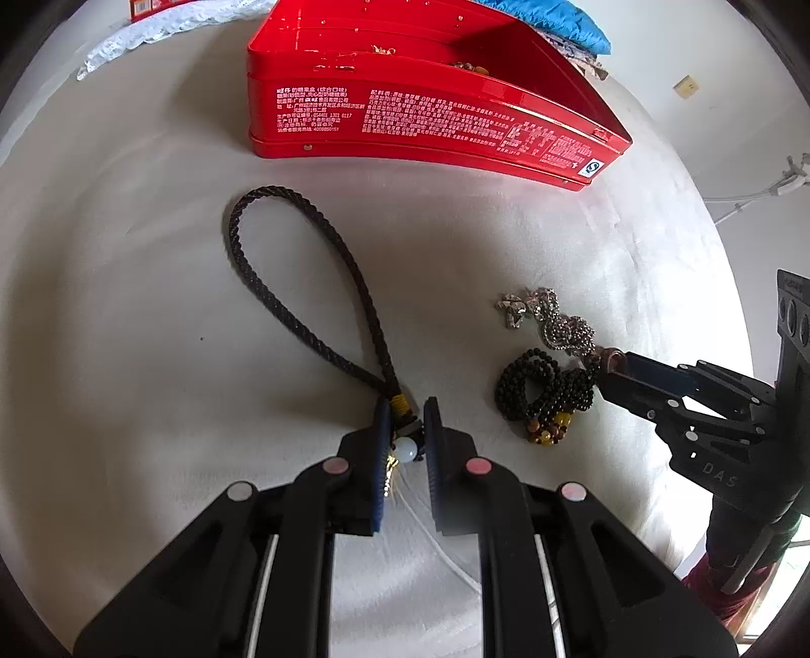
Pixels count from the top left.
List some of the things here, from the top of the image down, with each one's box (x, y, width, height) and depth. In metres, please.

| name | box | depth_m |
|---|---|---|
| silver chain necklace | [496, 288, 99, 71] | 0.163 |
| black bead bracelet | [495, 348, 104, 97] | 0.141 |

